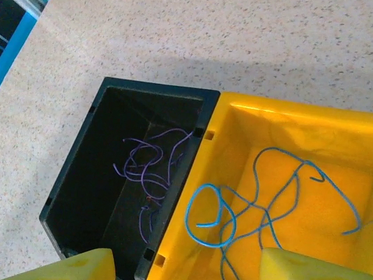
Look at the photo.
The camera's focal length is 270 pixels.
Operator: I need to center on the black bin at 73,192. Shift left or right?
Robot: left
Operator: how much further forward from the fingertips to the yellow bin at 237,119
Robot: 0.127 m forward.
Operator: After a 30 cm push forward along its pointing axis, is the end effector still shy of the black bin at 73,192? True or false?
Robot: false
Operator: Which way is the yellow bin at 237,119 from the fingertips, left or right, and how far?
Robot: Maybe 0.039 m right.
